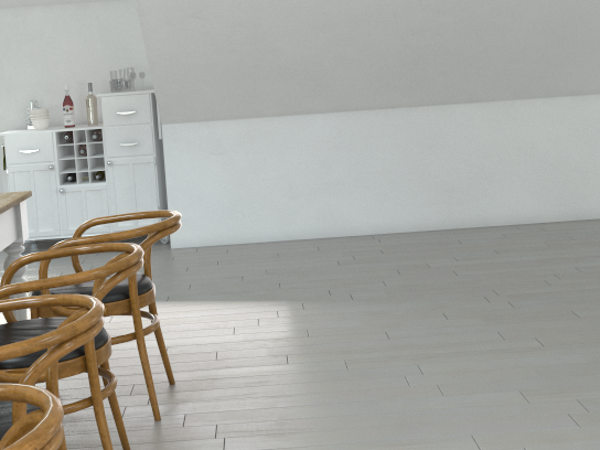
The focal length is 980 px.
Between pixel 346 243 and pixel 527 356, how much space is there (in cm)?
285

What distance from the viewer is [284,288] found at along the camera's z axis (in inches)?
223

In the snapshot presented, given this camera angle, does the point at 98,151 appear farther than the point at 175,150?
Yes

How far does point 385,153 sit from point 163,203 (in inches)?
71.9

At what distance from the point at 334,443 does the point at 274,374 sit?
0.81 metres

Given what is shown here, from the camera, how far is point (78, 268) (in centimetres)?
403

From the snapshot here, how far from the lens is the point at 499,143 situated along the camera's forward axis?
713 centimetres

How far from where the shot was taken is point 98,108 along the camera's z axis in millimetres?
7652

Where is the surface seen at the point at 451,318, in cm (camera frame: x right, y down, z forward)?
(73, 44, 482)

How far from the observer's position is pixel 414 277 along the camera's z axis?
574 centimetres

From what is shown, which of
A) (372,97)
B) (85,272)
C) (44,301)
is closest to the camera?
(44,301)

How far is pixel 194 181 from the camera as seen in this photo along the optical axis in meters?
7.06

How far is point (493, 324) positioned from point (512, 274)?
41.9 inches

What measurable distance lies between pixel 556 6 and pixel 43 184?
3.85m

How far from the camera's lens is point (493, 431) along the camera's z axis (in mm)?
3392

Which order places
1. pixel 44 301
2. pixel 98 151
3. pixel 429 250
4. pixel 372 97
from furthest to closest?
pixel 98 151
pixel 372 97
pixel 429 250
pixel 44 301

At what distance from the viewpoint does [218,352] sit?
4484 millimetres

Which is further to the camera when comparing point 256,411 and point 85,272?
point 256,411

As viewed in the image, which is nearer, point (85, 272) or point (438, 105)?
point (85, 272)

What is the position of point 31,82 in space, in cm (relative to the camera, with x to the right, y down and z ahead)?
(-213, -113, 759)

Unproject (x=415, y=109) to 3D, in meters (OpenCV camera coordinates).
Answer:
(0.83, -0.83, 7.06)

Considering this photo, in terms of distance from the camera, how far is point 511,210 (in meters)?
7.21

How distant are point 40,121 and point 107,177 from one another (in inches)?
26.6
